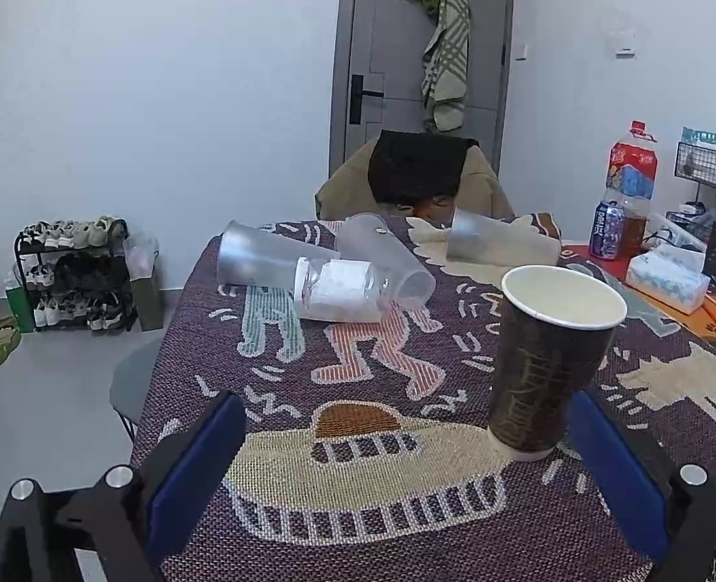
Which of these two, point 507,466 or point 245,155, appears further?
point 245,155

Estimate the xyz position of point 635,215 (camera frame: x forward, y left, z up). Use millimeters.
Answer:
(681, -573, 157)

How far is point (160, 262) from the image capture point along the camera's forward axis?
1896mm

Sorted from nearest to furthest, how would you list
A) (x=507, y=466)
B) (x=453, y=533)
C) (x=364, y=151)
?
(x=453, y=533)
(x=507, y=466)
(x=364, y=151)

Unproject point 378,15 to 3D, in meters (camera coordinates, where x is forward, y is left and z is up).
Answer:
(1.572, -0.060, 1.296)

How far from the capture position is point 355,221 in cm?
56.9

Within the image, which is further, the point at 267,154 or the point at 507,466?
the point at 267,154

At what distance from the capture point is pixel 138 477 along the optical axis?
7.1 centimetres

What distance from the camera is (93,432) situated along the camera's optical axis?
1183 millimetres

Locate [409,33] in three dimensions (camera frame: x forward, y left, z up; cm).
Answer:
(163.6, -21.4, 123.7)

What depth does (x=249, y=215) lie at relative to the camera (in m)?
1.904

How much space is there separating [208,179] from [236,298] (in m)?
1.508

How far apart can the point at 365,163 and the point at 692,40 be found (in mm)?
1153

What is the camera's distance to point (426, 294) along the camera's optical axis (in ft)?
1.627

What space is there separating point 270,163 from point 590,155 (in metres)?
1.418

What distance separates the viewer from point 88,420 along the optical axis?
48.21 inches

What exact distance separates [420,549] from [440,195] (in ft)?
3.515

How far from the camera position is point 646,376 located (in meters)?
0.351

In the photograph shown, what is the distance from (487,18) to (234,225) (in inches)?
75.32

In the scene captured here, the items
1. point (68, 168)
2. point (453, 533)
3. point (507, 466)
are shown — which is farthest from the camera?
point (68, 168)

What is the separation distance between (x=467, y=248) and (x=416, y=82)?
147.2 cm

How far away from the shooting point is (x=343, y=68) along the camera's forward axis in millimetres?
1669

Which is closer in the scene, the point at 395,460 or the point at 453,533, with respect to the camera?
the point at 453,533
